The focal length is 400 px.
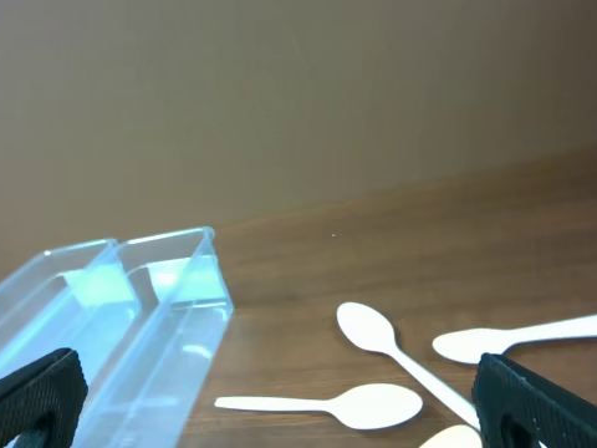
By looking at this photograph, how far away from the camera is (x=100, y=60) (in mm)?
551

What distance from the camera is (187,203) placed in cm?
65.1

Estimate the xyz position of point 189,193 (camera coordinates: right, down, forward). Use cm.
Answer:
(-17.5, -4.9, 64.1)

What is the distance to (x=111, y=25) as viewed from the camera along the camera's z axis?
0.527 metres

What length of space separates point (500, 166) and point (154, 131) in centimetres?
49.9

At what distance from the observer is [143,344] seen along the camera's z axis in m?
0.288

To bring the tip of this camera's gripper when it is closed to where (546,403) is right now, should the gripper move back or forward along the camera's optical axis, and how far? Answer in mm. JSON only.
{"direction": "back", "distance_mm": 22}

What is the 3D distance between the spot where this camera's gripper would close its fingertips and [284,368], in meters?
0.275

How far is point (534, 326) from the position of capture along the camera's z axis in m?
0.321

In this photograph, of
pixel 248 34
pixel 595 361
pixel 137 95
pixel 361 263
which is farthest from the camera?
pixel 137 95

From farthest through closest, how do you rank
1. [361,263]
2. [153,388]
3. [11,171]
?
[11,171] > [361,263] > [153,388]

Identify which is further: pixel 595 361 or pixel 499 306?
pixel 499 306

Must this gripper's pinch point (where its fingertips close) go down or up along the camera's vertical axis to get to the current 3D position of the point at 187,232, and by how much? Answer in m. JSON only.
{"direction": "up", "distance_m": 0.026}

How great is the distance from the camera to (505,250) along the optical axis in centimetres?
41.1

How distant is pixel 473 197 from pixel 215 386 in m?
0.379

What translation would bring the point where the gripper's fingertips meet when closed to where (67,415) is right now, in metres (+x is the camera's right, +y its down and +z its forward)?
(-0.046, 0.008, -0.009)

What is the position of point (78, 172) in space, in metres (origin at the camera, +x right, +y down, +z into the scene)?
(-0.362, -0.085, 0.645)

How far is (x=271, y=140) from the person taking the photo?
584mm

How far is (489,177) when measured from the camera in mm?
551

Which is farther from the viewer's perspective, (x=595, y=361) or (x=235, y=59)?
(x=235, y=59)

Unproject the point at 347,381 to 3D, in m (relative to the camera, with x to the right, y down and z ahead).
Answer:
(0.039, 0.125, 0.324)

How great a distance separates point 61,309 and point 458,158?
57.0 centimetres

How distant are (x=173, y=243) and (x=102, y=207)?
0.313 meters

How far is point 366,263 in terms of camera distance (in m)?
0.458

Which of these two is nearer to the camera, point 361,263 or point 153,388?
point 153,388

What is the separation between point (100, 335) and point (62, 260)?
108mm

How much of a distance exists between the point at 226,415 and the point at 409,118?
0.427 m
